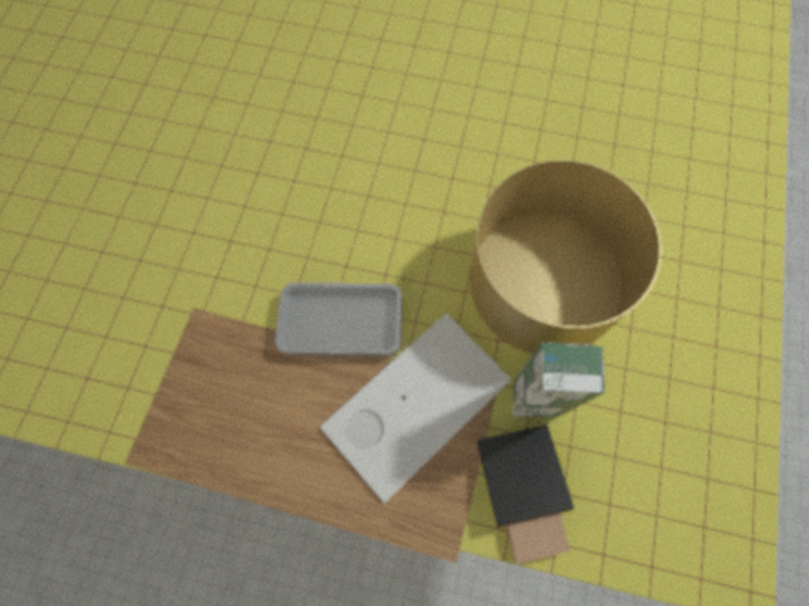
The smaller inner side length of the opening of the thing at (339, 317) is 3.3 inches.
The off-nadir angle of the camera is 19 degrees.
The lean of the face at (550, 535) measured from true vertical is 90 degrees.
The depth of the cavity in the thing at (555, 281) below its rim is 5.3 inches.
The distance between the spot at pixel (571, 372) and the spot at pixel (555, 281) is 10.3 inches.
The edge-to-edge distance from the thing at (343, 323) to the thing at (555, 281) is 3.7 inches.
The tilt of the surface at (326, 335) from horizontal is 0 degrees.
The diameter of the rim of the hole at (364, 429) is 1.9 inches.
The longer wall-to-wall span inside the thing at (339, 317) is 5.8 inches.
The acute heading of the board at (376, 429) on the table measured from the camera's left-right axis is 42 degrees.
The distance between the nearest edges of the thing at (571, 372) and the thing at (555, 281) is 1.4 inches.
